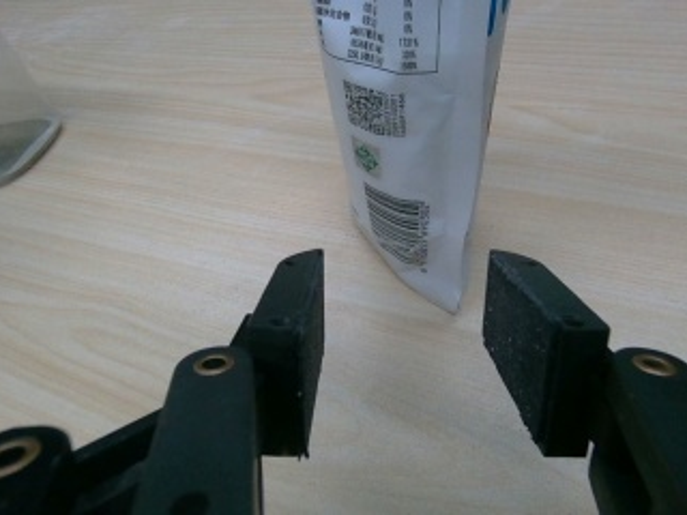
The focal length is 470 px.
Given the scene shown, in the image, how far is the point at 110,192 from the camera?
25.4 centimetres

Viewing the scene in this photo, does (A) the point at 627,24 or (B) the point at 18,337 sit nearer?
(B) the point at 18,337

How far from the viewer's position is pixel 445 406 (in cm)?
15.3

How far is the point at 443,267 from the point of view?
0.541 ft

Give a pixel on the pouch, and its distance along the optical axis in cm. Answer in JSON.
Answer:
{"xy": [411, 129], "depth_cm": 13.4}

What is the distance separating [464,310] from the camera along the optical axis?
176mm

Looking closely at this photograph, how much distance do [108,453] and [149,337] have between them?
132 mm

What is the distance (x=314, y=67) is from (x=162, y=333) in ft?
0.684

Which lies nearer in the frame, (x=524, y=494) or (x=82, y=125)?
(x=524, y=494)

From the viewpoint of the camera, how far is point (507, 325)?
0.089 m

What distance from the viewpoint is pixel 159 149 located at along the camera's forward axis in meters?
0.274

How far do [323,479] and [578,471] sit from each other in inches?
3.02

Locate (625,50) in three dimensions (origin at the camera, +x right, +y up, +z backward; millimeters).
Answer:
(176, 129, -280)

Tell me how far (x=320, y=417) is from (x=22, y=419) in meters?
0.109

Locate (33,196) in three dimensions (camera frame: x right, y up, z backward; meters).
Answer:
(-0.168, 0.033, -0.261)

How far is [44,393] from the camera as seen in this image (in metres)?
0.178

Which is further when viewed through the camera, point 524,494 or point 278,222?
point 278,222

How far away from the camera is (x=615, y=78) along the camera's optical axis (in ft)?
0.856
